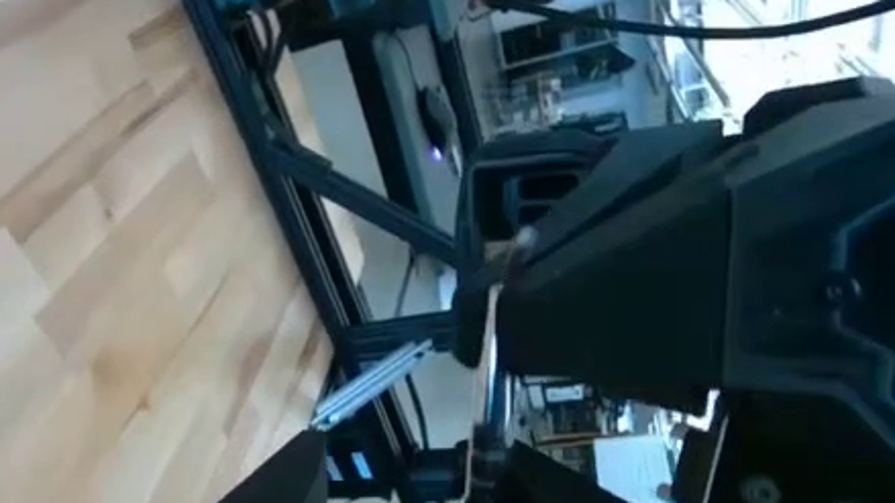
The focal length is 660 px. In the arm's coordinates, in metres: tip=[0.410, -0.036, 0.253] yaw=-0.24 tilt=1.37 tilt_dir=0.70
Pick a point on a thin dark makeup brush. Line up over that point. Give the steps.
Thin dark makeup brush: pixel (498, 396)
Where the gripper would land: left of the image
Error right in the image ≈ -0.013 m (measured parallel to the ground, though from here the point appears right of the landing spot)
Error up in the image ≈ 0.003 m
Image right, in the arm's axes = (cos(yaw), sin(yaw)) = (cos(-0.24), sin(-0.24)) = (0.971, -0.238)
Image up, in the arm's axes = (-sin(yaw), cos(yaw)) = (0.238, 0.971)
Move = error right × image right + error up × image up = -0.013 × (0.971, -0.238) + 0.003 × (0.238, 0.971) = (-0.012, 0.006) m
Goal = tip + move = (0.410, -0.036) + (-0.012, 0.006) = (0.398, -0.030) m
Distance to move = √((-0.012)² + 0.006²) = 0.013 m
Lined up already (within 0.02 m)? 0.013 < 0.02, so yes
